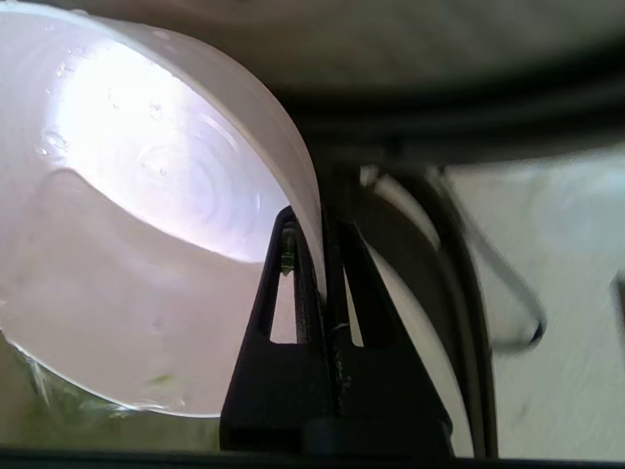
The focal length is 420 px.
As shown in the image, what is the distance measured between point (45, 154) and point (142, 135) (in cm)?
3.9

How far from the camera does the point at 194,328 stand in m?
0.159

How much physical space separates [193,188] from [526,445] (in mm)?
358

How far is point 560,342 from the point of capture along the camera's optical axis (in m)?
0.396

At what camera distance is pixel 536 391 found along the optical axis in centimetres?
37.7

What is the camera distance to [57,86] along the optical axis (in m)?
0.129

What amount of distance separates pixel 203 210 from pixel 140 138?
0.034 m

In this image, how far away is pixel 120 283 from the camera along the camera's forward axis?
0.527 ft

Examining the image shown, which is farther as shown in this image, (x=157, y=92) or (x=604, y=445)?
(x=604, y=445)

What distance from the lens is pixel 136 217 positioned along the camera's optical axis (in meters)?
0.165

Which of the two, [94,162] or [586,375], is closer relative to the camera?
[94,162]

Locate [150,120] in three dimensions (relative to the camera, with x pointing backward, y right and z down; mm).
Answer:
(-140, -56, -39)

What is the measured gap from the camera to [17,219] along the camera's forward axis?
0.474 ft

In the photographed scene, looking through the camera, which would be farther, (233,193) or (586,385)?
(586,385)

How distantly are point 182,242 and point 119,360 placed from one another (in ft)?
0.167

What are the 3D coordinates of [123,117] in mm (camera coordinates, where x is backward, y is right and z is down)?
(-140, -65, -41)

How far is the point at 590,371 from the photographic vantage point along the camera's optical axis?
0.393m

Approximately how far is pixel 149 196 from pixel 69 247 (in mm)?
37

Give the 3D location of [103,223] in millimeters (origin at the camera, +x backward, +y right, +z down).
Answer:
(-162, -84, -4)

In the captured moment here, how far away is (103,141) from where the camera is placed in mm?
147

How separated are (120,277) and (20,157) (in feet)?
0.185
